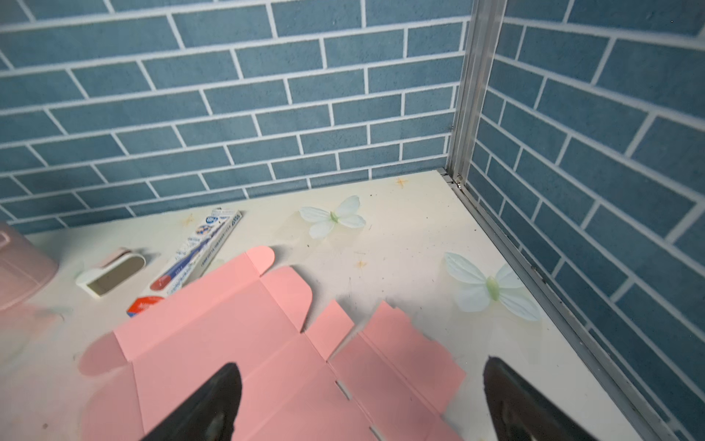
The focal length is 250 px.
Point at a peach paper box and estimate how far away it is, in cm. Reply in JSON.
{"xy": [236, 317], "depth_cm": 28.0}
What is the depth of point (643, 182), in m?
0.218
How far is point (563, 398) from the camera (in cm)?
20.9
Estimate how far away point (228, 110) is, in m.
0.398
